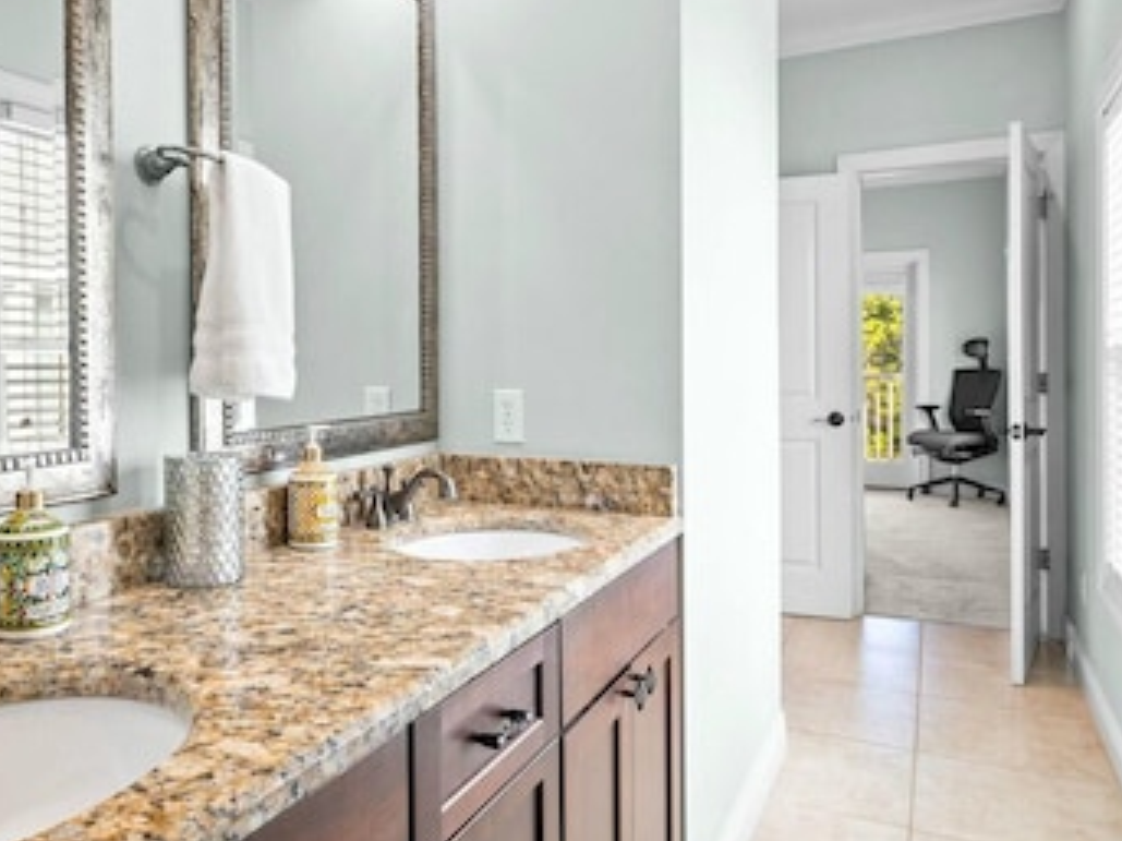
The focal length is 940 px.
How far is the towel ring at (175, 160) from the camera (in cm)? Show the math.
Edge pixels: (140, 181), (222, 151)
Real size ≈ 13.0 cm
Apparent size = sqrt((222 - 140)^2 + (181 - 151)^2) = 87 px
Depth = focal length * real size / apparent size = 940 * 13.0 / 87 = 140.5 cm
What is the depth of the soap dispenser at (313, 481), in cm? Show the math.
Edge pixels: (313, 427), (313, 549)
Real size ≈ 21.1 cm
Apparent size = 549 - 427 = 122 px
Depth = focal length * real size / apparent size = 940 * 21.1 / 122 = 162.6 cm
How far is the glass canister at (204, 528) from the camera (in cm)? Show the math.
Edge pixels: (202, 451), (205, 588)
Real size ≈ 19.5 cm
Apparent size = sqrt((205 - 202)^2 + (588 - 451)^2) = 137 px
Depth = focal length * real size / apparent size = 940 * 19.5 / 137 = 133.8 cm
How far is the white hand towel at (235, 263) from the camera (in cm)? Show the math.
Edge pixels: (243, 156), (242, 401)
Real size ≈ 36.9 cm
Apparent size = sqrt((243 - 242)^2 + (401 - 156)^2) = 245 px
Depth = focal length * real size / apparent size = 940 * 36.9 / 245 = 141.6 cm
